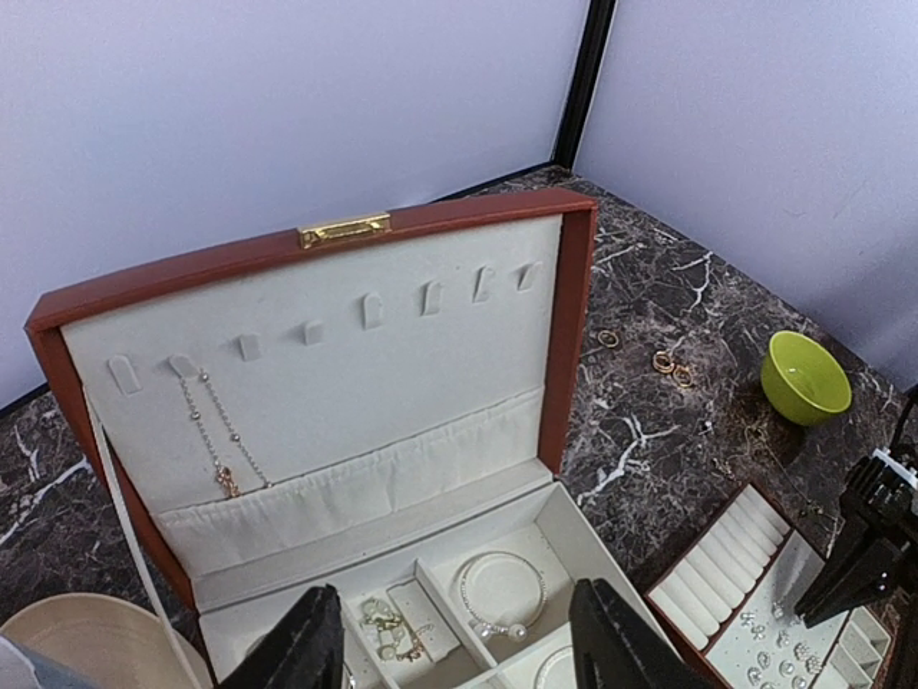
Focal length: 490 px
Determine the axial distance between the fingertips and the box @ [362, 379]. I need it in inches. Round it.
Around 5 in to go.
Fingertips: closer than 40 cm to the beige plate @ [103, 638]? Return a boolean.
True
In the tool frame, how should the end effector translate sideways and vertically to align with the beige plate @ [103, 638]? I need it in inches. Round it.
Shift 9 in to the left and 7 in down.
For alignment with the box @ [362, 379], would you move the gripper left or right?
Hmm, left.
